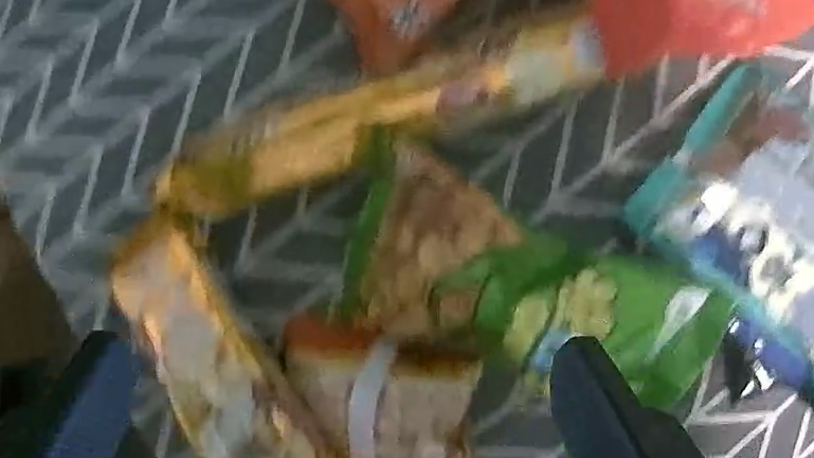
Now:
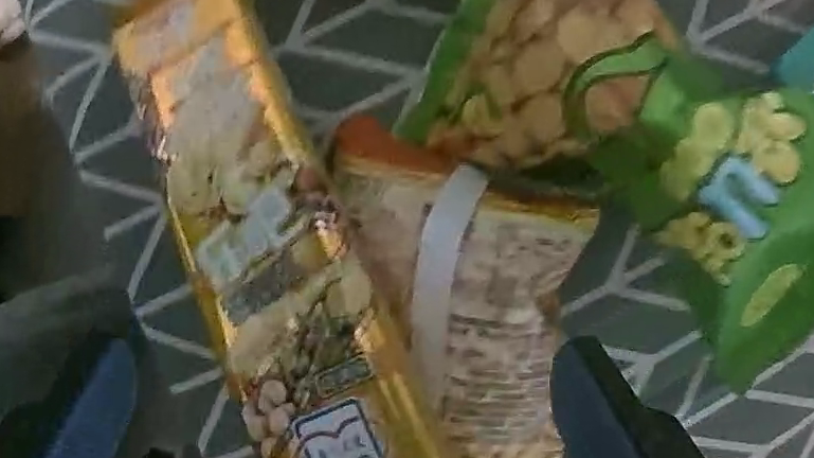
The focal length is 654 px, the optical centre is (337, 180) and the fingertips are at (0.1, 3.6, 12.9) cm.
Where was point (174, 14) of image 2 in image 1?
[149, 263]
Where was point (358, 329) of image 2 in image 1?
out of view
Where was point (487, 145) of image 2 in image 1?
[390, 330]
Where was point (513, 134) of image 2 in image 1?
[404, 325]
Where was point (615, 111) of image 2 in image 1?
[460, 315]
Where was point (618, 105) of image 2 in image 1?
[462, 310]
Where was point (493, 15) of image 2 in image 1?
[378, 237]
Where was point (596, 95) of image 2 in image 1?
[446, 304]
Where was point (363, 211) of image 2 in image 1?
[308, 392]
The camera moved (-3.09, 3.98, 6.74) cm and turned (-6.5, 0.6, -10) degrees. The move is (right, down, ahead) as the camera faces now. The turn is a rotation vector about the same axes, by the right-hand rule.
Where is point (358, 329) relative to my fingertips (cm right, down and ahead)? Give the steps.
In image 1: out of view, so can't triangulate
Depth by eye ≈ 14.5 cm
Right of the camera = (x - centre x) · depth / focal length = (358 - 337) · 14.5 / 654 = 0.5 cm
Down from the camera = (y - centre y) · depth / focal length = (329 - 180) · 14.5 / 654 = 3.3 cm
Offset = (right, down, depth) - fingertips = (0.5, 3.3, 14.5) - (0.1, 3.6, 12.9) = (0.4, -0.3, 1.6) cm
Between the fingers? no
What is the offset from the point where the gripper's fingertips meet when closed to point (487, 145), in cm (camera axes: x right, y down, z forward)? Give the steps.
In image 1: (390, 330)
Lens distortion: small
Corrected for the turn = (390, 330) rotated by (6.5, -0.6, 10) degrees = (362, 260)
Shift in x = 362 - 487 = -125 px
Pixels from centre = 362 - 337 = 25 px
Depth = (focal length · move right - pixels from centre · move ahead) / shift = (654 · (-3.09) - 25 · 6.74) / (-125) = (-2020.86 - 168.5) / (-125) = -2189.36 / (-125) = 17.5 cm
Right of the camera = (x - centre x) · depth / focal length = (487 - 337) · 17.5 / 654 = 4.0 cm
Down from the camera = (y - centre y) · depth / focal length = (145 - 180) · 17.5 / 654 = -0.9 cm
Offset = (right, down, depth) - fingertips = (4.0, -0.9, 17.5) - (0.1, 3.6, 12.9) = (3.9, -4.5, 4.6) cm
Between the fingers? no
